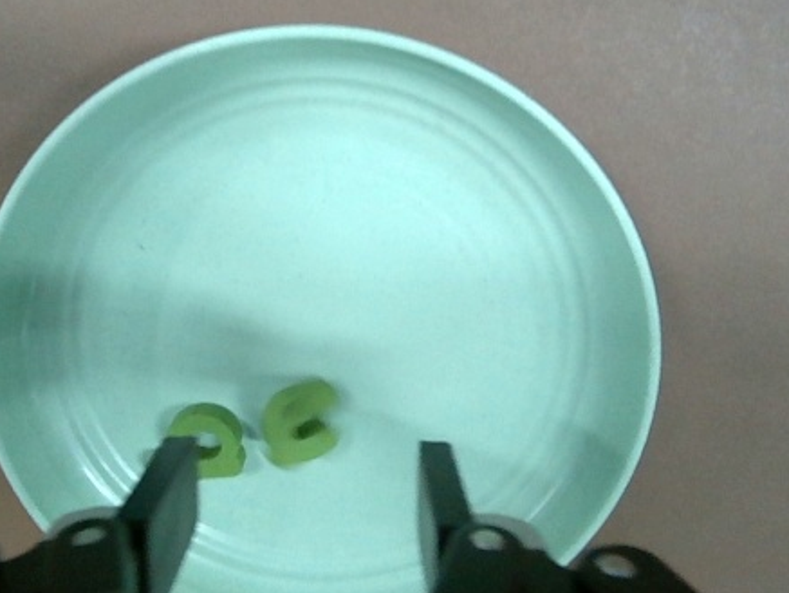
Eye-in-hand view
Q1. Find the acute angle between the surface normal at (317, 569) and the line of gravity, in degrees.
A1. 19°

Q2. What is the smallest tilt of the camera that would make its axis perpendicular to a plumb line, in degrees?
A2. 71°

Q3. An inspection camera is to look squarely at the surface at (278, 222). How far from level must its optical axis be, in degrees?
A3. 87°

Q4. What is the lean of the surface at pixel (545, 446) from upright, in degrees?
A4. 71°

